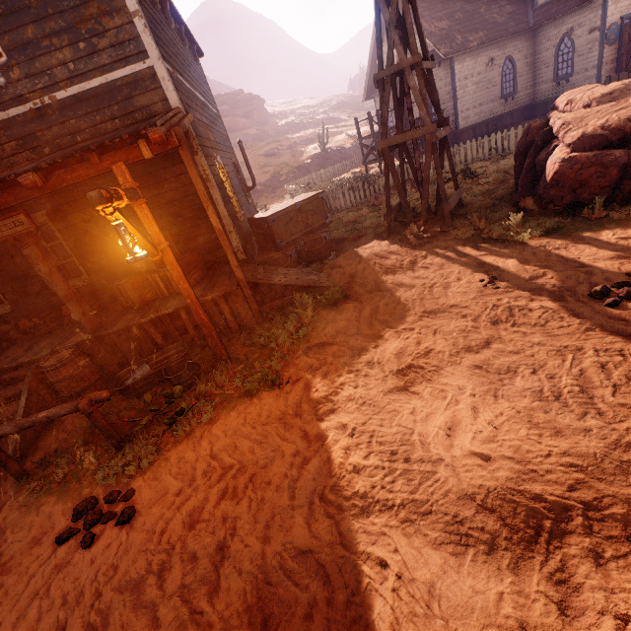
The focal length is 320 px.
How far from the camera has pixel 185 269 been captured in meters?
6.66

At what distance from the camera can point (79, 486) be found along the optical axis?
412 centimetres

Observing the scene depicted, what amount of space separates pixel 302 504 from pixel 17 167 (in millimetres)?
7442

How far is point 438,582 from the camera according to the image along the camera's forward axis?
220 centimetres

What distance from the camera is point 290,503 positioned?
3027 mm

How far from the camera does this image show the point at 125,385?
5781 millimetres

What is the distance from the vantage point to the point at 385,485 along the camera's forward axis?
289 cm

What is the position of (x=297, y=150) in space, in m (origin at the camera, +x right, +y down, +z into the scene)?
(-2.06, -18.68, 35.69)

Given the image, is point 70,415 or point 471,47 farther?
point 471,47

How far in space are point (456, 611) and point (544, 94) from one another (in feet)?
92.0

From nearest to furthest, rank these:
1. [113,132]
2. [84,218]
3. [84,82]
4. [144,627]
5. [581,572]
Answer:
[581,572]
[144,627]
[113,132]
[84,82]
[84,218]

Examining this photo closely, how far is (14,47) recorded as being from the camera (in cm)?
560

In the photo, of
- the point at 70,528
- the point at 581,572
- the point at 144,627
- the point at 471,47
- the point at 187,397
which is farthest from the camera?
the point at 471,47

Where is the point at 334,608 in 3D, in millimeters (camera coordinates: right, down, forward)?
(137, 2092, 2250)

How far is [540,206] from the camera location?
6668 mm

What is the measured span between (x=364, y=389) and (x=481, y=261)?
3836 millimetres

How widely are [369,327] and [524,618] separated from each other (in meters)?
3.76

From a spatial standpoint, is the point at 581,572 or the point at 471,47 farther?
the point at 471,47

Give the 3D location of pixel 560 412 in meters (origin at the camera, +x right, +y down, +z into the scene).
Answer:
(2.32, 0.92, 2.99)

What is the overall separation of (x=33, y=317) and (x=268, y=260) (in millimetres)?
5536

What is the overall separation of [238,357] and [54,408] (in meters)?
2.56

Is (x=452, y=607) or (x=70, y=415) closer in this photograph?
(x=452, y=607)

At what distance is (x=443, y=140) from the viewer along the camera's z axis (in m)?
8.27
